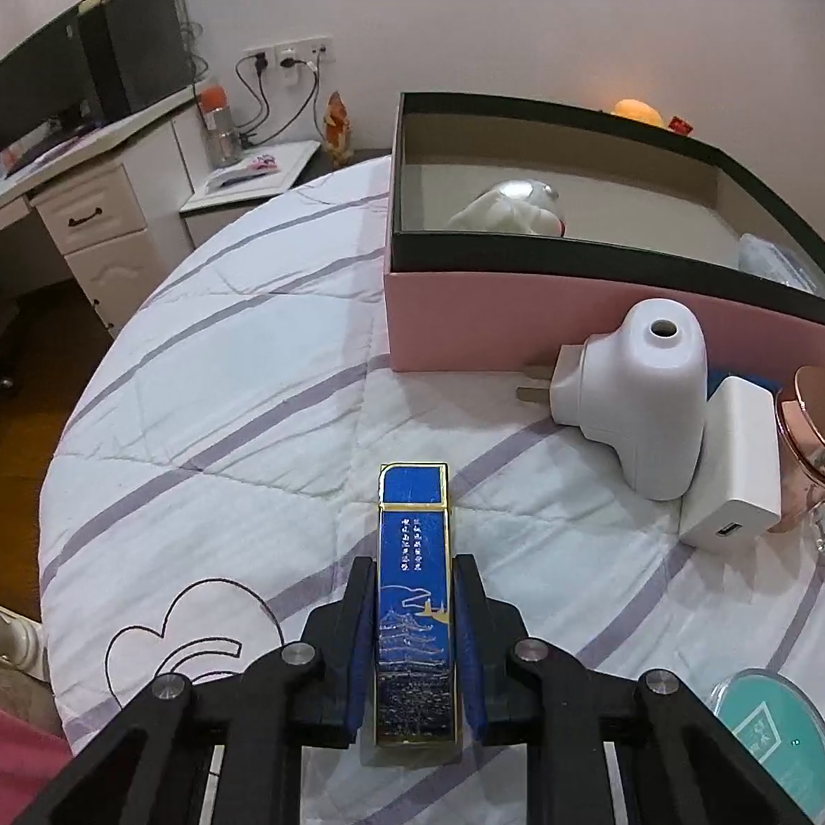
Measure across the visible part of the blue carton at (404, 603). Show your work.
Real size ≈ 1.8 cm
Edge pixels: (377, 605), (450, 602)
Apparent size = √((450 − 377)² + (605 − 602)²) = 73 px
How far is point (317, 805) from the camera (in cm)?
8.6
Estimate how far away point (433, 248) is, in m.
0.120
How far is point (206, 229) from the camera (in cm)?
90.6
